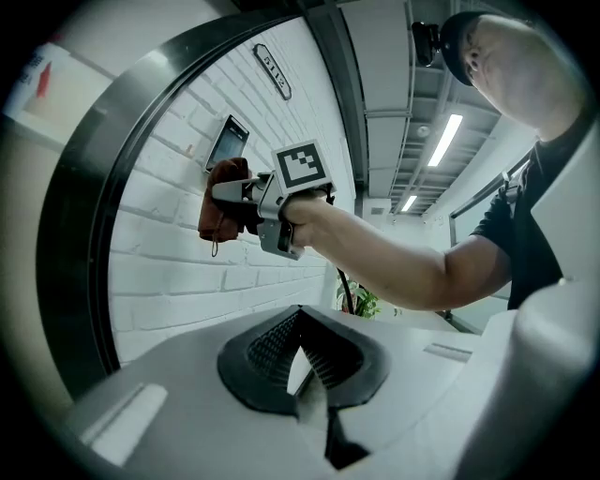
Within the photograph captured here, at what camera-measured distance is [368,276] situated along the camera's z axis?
179 millimetres

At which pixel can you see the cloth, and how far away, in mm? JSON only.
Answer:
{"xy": [221, 208], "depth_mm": 209}

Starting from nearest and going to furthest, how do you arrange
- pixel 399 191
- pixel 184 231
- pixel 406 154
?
pixel 184 231, pixel 406 154, pixel 399 191

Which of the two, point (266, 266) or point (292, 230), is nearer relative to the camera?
point (292, 230)

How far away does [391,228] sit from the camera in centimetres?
441.0

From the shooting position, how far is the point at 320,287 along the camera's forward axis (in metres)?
1.090

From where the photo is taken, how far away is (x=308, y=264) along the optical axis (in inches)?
32.12

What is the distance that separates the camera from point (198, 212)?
0.242 meters

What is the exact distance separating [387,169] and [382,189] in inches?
34.39

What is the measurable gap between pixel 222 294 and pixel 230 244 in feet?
0.410

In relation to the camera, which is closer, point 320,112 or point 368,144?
point 320,112

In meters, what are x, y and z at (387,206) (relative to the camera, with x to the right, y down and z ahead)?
(2.402, -0.882, 3.475)

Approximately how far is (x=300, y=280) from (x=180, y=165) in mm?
673

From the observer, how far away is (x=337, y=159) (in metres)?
1.440

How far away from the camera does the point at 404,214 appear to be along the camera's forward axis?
14.140 ft

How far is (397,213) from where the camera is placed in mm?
4405

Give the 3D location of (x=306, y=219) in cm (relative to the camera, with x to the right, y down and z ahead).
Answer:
(0.8, -2.5, 18.4)

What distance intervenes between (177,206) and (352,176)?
8.495 feet
